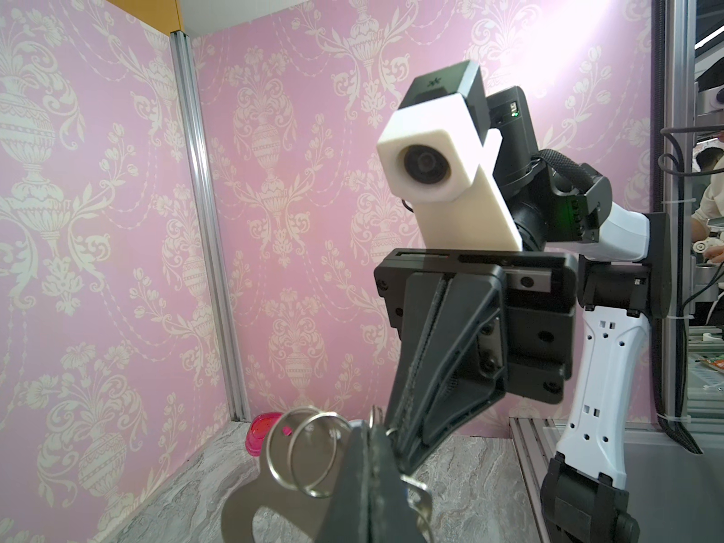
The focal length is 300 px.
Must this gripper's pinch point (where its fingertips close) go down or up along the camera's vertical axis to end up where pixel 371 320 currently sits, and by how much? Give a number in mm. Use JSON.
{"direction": "down", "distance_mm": 62}

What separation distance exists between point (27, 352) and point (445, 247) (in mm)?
658

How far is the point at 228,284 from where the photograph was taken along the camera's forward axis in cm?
85.5

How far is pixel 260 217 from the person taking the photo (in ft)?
2.614

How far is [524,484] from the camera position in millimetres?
530

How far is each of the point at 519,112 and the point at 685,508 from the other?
2.075ft

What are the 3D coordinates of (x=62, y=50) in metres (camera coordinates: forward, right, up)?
(0.542, -0.527, 0.363)

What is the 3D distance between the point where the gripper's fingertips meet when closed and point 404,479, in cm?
2.4

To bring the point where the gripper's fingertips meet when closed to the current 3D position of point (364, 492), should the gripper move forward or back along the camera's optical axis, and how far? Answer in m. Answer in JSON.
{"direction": "back", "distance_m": 0.026}

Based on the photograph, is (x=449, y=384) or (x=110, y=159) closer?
(x=449, y=384)

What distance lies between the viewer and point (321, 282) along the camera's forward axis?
0.777 meters

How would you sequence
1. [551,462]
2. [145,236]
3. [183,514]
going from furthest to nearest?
[145,236] → [183,514] → [551,462]

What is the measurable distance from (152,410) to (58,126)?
21.09 inches

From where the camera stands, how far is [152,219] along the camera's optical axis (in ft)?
2.269

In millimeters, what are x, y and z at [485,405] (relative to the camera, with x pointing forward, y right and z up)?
(147, 60, -60)

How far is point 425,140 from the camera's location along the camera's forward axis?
115 millimetres

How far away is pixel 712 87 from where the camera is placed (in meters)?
0.489

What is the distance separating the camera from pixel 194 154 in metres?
0.788

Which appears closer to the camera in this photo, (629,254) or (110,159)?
(629,254)

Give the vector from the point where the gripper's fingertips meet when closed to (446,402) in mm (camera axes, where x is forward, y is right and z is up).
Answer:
(46, 38, -7)

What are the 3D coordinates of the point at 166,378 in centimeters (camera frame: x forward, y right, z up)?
(70.4, -44.1, -22.5)

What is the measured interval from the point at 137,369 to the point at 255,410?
0.358 metres

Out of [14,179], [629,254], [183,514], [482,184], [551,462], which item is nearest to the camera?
[482,184]

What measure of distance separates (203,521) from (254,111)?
2.655 ft

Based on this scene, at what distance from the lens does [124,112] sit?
2.102ft

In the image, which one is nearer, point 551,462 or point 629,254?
point 629,254
